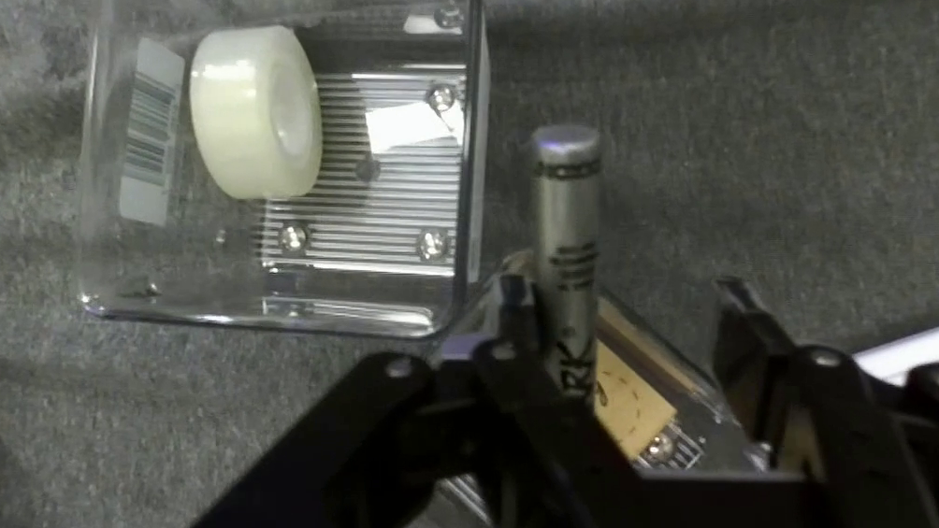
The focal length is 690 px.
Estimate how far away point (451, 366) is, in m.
0.128
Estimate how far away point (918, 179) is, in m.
0.237
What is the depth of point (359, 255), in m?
0.247
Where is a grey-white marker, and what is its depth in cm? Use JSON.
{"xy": [569, 216], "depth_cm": 14.4}
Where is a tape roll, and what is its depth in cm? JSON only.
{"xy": [257, 113], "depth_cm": 20.0}
